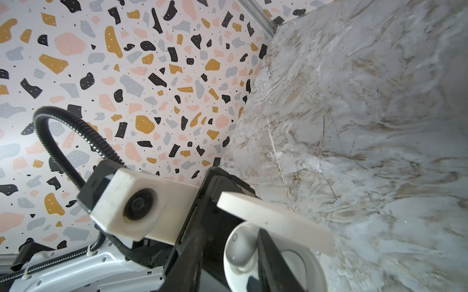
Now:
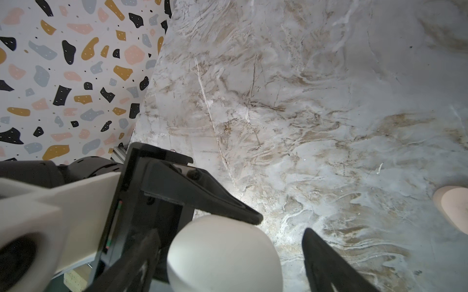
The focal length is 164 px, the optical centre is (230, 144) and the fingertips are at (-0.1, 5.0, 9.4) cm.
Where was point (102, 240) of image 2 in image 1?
[180, 234]
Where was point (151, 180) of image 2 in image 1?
[218, 190]
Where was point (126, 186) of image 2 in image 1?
[202, 196]
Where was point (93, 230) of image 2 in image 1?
[176, 222]
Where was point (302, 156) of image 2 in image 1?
[401, 216]
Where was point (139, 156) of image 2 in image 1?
[213, 175]
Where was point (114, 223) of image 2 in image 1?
[189, 222]
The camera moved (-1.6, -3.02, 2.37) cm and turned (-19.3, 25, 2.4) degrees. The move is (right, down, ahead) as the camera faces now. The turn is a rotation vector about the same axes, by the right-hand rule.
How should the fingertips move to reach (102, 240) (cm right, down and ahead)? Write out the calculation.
In image 1: (180, 234)
Lens distortion: small
With the camera's turn undone = (180, 234) rotated by (19.3, -25, -2.4) degrees = (101, 188)
Disparity in y = 188 - 240 = -52 px
Pixels from centre = 188 - 144 = 44 px
Depth = (focal length × move down - pixels from centre × move ahead) / disparity = (164 × (-3.02) - 44 × 2.37) / (-52) = (-495.28 - 104.28) / (-52) = -599.56 / (-52) = 11.5 cm
Right of the camera ≈ -9.0 cm
Down from the camera ≈ 6.3 cm
Offset = (right, down, depth) - fingertips = (-9.0, 6.3, 11.5) - (-0.1, 5.0, 9.4) = (-8.9, 1.3, 2.1) cm
Between the fingers? no
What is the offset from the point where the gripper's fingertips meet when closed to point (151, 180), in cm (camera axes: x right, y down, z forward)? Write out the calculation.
In image 1: (218, 190)
Lens distortion: small
With the camera's turn undone = (218, 190) rotated by (19.3, -25, -2.4) degrees = (141, 137)
Disparity in y = 137 - 180 = -43 px
Pixels from centre = 137 - 144 = -7 px
Depth = (focal length × move down - pixels from centre × move ahead) / disparity = (164 × (-3.02) - (-7) × 2.37) / (-43) = (-495.28 - (-16.59)) / (-43) = -478.69 / (-43) = 11.1 cm
Right of the camera = (x - centre x) × depth / focal length = (151 - 230) × 11.1 / 164 = -5.3 cm
Down from the camera = (y - centre y) × depth / focal length = (180 - 144) × 11.1 / 164 = 2.4 cm
Offset = (right, down, depth) - fingertips = (-5.3, 2.4, 11.1) - (-0.1, 5.0, 9.4) = (-5.2, -2.6, 1.7) cm
Between the fingers? no
